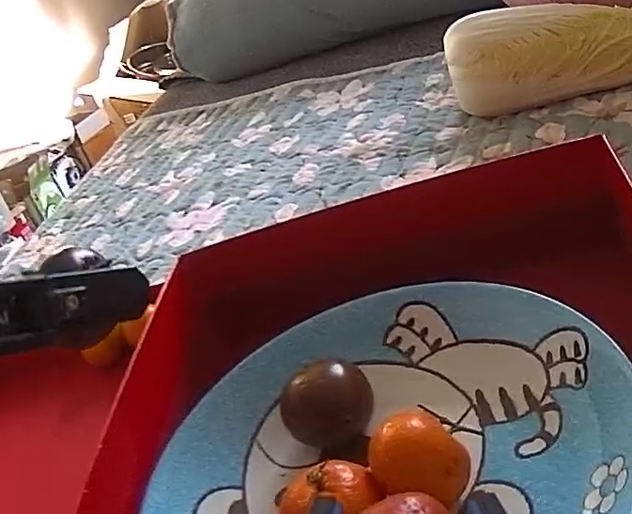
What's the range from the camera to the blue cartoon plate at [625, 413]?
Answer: Looks like 0.223m.
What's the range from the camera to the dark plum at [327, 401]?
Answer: Looks like 0.285m.
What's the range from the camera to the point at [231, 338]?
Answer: Looks like 0.393m.
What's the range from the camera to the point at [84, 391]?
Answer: Looks like 0.423m.
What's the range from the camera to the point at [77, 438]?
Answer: Looks like 0.386m.
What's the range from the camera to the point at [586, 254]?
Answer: Looks like 0.326m.
